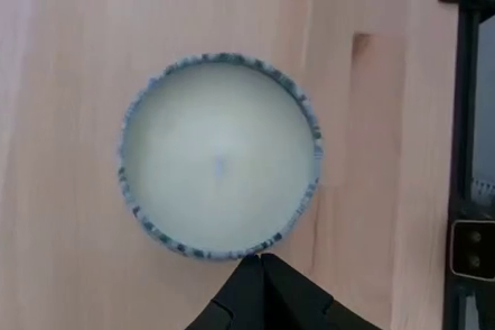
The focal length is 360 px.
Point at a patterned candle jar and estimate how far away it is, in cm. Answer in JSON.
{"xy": [217, 172], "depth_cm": 10.9}
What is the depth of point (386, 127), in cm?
30.3
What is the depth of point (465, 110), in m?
0.312
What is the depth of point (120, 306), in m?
0.137
